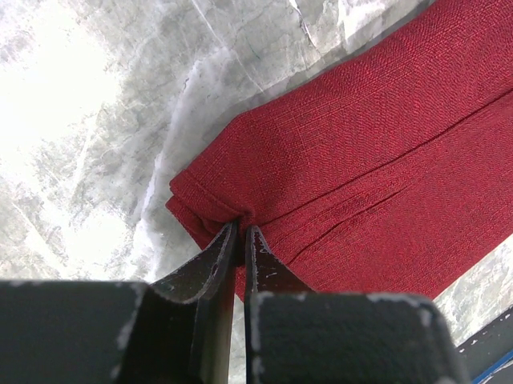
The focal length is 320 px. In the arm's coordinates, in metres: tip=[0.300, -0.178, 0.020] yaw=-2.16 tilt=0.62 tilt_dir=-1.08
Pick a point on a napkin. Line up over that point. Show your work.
Napkin: pixel (361, 145)
Going straight down, the gripper lands at: (237, 221)
Error right in the picture: about 0.059 m
Error up in the picture: about 0.038 m
Picture right, in the arm's axes = (cos(yaw), sin(yaw)) = (cos(-2.16), sin(-2.16)) = (-0.556, -0.831)
Picture up, in the arm's axes = (-sin(yaw), cos(yaw)) = (0.831, -0.556)
Move = error right * picture right + error up * picture up = 0.059 * (-0.556, -0.831) + 0.038 * (0.831, -0.556) = (-0.001, -0.070) m
Goal = tip + move = (0.300, -0.178) + (-0.001, -0.070) = (0.299, -0.248) m
Length of the move = sqrt((-0.001)^2 + (-0.070)^2) = 0.070 m
Lined up before moving (within 0.02 m)? 0.070 >= 0.02, so no
